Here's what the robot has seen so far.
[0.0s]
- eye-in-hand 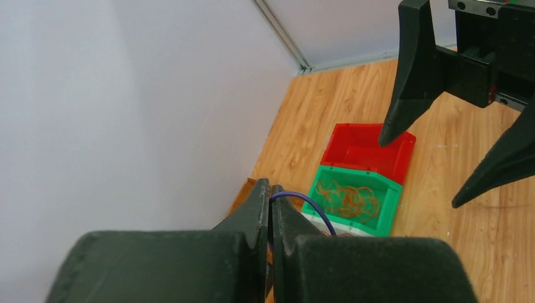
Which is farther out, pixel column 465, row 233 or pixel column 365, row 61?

pixel column 365, row 61

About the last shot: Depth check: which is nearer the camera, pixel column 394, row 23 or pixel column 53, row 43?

pixel column 53, row 43

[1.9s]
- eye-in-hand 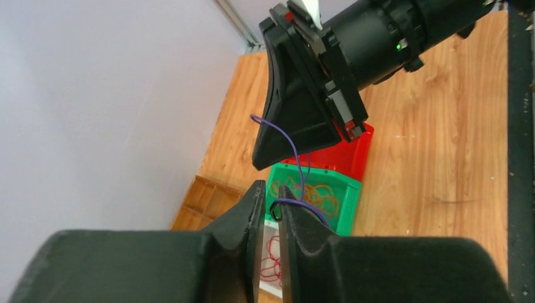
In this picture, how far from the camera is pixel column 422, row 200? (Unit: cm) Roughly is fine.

49

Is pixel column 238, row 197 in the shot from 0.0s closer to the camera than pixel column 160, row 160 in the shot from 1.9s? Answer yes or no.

No.

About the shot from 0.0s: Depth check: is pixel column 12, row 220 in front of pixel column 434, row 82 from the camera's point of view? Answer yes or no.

No.

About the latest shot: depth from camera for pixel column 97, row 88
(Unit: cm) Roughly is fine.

56

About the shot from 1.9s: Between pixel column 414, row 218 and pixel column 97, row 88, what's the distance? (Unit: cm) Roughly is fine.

67

